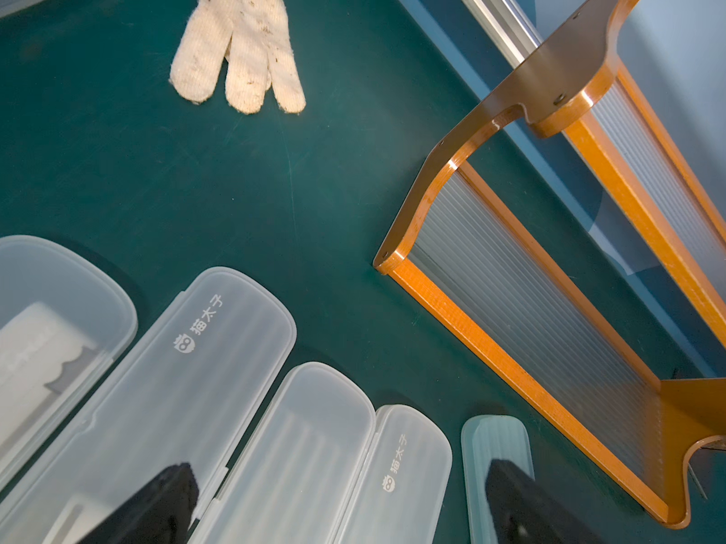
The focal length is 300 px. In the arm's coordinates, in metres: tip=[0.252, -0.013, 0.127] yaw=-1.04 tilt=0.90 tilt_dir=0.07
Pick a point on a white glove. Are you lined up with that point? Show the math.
White glove: pixel (239, 31)
Spot straight below the gripper: (256, 433)
Gap right in the image: about -0.038 m
Gap up in the image: about 0.285 m
Image right, in the arm's axes = (cos(yaw), sin(yaw)) = (cos(-1.04), sin(-1.04)) = (0.506, -0.862)
Image up, in the arm's axes = (-sin(yaw), cos(yaw)) = (0.862, 0.506)
Move = gap right * image right + gap up * image up = -0.038 * (0.506, -0.862) + 0.285 * (0.862, 0.506) = (0.226, 0.177) m
New position = tip + move = (0.252, -0.013) + (0.226, 0.177) = (0.478, 0.164) m
Distance to move = sqrt(0.226^2 + 0.177^2) = 0.287 m
Lined up (within 0.02 m)? 0.287 >= 0.02, so no
